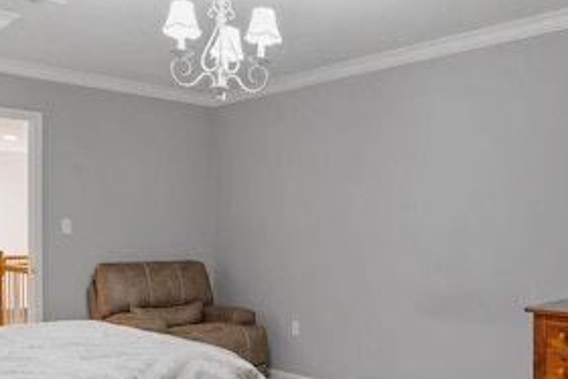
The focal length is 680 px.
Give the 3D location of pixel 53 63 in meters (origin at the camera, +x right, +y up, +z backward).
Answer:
(-1.64, 0.89, -5.22)

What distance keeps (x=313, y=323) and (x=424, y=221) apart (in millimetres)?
1339

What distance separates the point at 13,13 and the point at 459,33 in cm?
258

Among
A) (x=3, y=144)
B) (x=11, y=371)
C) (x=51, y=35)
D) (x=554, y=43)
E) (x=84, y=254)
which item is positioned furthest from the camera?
(x=3, y=144)

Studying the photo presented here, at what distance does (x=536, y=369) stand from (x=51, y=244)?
3.65m

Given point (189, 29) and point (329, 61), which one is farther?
point (329, 61)

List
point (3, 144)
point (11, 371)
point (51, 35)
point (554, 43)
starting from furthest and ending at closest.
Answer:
point (3, 144), point (51, 35), point (554, 43), point (11, 371)

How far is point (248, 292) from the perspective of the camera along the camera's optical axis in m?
5.81

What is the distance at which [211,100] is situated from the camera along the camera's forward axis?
6147 millimetres

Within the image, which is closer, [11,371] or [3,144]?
[11,371]

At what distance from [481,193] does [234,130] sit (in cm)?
257

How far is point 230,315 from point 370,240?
4.67 ft

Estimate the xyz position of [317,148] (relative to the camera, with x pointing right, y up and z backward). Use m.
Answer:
(0.27, 0.30, -5.23)

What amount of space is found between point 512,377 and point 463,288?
621mm

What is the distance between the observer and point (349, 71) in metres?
4.97

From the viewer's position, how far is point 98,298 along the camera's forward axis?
17.5 feet

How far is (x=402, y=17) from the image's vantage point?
390 cm

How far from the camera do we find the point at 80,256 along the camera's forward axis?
544 cm

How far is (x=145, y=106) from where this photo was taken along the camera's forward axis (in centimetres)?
587

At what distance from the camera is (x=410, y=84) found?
458 centimetres

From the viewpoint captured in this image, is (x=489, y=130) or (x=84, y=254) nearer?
(x=489, y=130)

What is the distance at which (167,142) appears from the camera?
5.97m

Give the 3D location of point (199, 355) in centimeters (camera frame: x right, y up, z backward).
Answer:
(-35, -70, -288)
